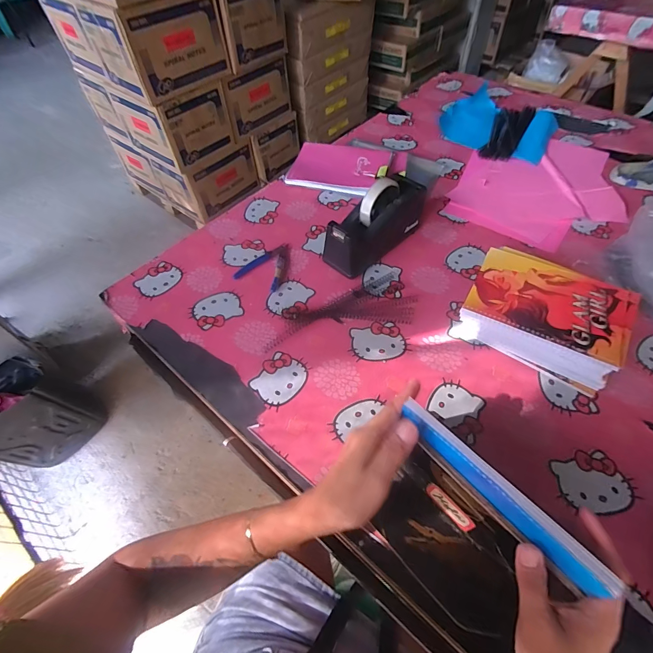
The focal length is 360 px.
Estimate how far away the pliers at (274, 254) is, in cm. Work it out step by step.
Edge pixels: (234, 279), (288, 246)
Actual size parallel to the image plane: about 11.6 cm
Apparent size = sqrt((288 - 234)^2 + (279 - 246)^2) = 63 px
Distance from the camera = focal length * actual size / apparent size = 360 * 11.6 / 63 = 66.3 cm
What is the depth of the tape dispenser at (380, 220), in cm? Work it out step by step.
Edge pixels: (329, 265), (419, 184)
Actual size parallel to the image plane: about 21.7 cm
Apparent size = sqrt((419 - 329)^2 + (265 - 184)^2) = 121 px
Distance from the camera = focal length * actual size / apparent size = 360 * 21.7 / 121 = 64.6 cm
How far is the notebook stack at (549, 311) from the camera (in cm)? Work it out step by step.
Edge pixels: (474, 280), (627, 352)
Actual size parallel to the image plane: about 25.3 cm
Apparent size = sqrt((627 - 474)^2 + (352 - 280)^2) = 169 px
Distance from the camera = focal length * actual size / apparent size = 360 * 25.3 / 169 = 53.9 cm
